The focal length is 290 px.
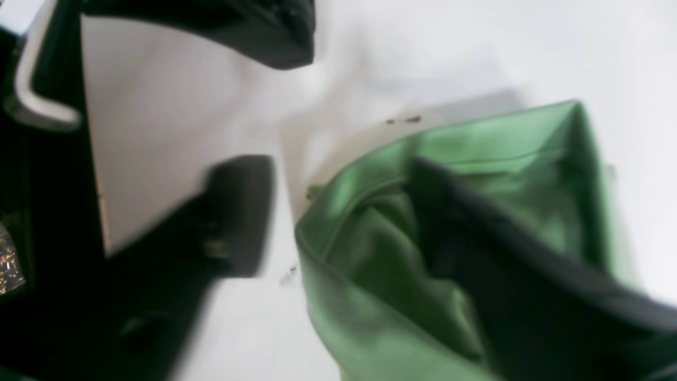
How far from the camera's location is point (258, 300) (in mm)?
169

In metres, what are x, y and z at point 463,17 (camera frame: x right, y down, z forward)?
(0.089, -0.125, 0.207)

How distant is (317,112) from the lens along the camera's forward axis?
18.8 centimetres

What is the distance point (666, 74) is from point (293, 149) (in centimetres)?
26.8

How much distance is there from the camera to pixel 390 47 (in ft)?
0.650

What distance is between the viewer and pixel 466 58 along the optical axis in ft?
0.662

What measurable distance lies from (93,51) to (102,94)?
0.103 ft

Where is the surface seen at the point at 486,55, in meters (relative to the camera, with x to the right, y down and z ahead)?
(0.104, -0.095, 0.203)

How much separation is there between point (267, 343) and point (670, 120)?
0.305m

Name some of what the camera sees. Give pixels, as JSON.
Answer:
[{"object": "green cloth", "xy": [370, 274]}]

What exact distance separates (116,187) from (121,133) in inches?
1.32

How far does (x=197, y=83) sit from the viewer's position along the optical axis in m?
0.184

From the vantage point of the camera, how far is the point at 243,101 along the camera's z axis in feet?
0.606

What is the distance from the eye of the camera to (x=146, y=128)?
0.179m

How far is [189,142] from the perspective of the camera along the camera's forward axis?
0.587 ft
